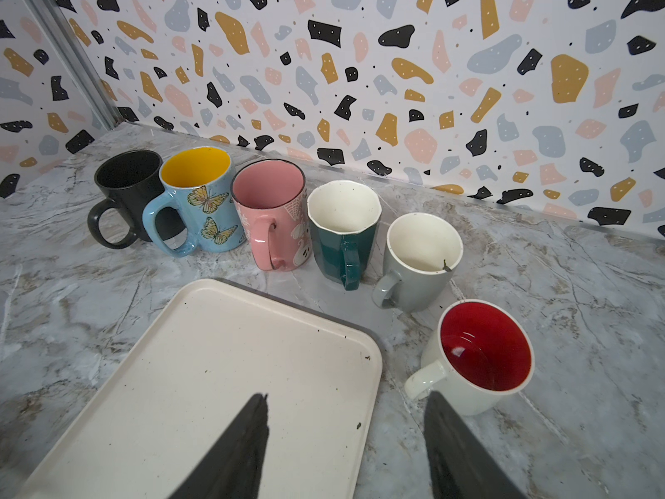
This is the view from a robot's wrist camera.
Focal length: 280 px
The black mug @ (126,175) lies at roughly 40.6 centimetres from the camera.
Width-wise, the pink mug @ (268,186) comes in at 7.6 centimetres.
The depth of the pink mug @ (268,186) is 37.0 centimetres.
